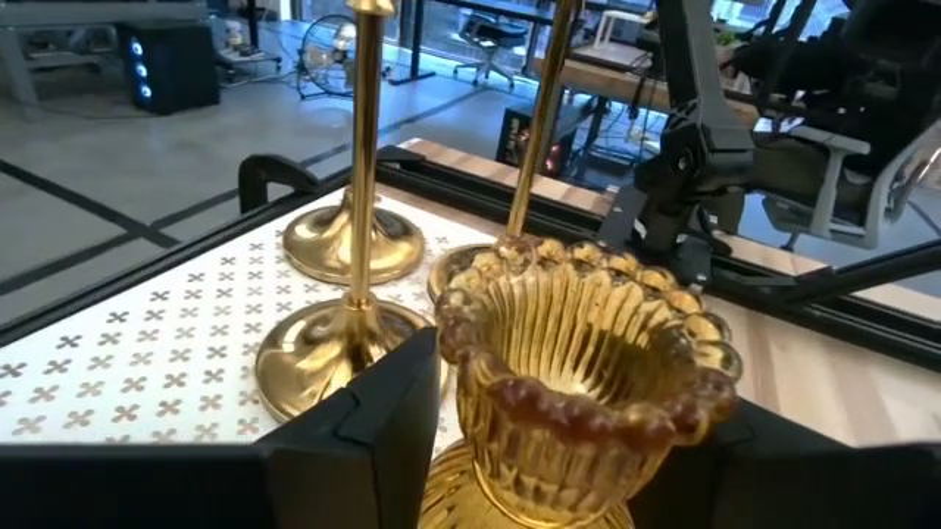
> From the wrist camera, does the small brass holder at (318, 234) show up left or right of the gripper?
left
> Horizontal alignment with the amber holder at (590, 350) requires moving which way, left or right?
right
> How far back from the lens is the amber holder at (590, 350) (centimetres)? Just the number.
9.0
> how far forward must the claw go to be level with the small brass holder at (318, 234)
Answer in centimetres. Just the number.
13.1
